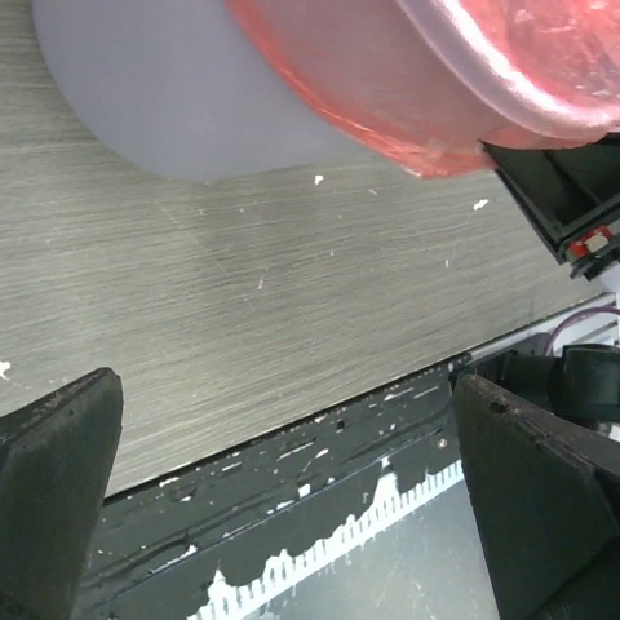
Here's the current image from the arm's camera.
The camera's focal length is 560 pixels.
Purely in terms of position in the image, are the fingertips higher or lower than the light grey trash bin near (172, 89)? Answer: lower
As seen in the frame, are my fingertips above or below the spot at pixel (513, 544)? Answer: above
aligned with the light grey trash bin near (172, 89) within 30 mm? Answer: no
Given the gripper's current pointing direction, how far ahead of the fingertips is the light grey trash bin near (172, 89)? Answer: approximately 16.2 cm
